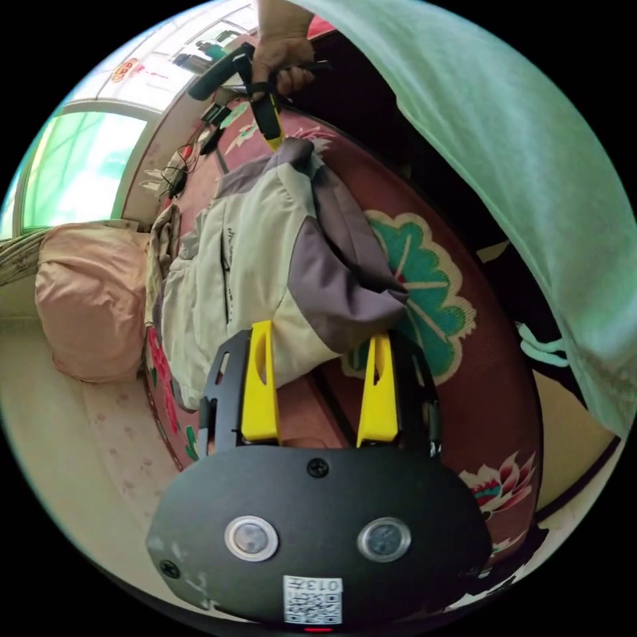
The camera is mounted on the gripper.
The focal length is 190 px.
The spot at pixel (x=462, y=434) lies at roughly 172 millimeters from the camera.
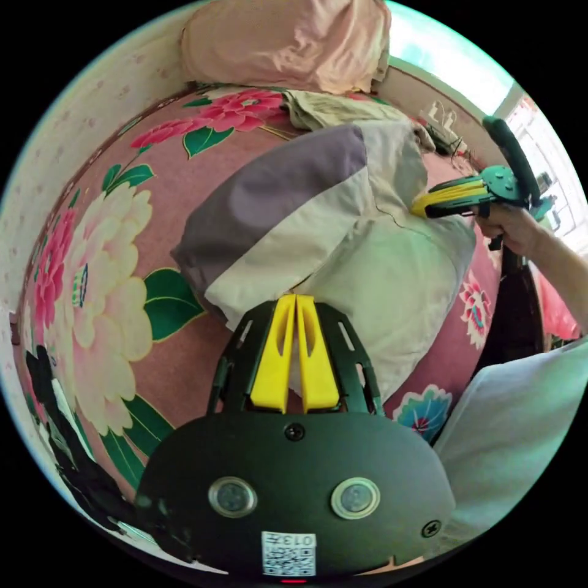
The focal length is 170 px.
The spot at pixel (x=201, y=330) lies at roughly 230 millimeters from the camera.
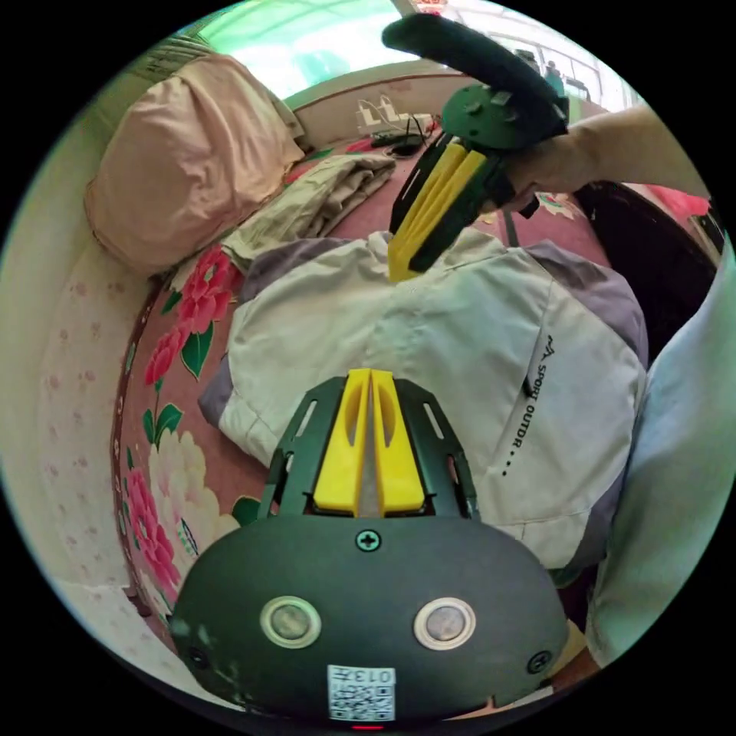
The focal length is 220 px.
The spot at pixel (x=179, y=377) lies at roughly 504 millimeters from the camera.
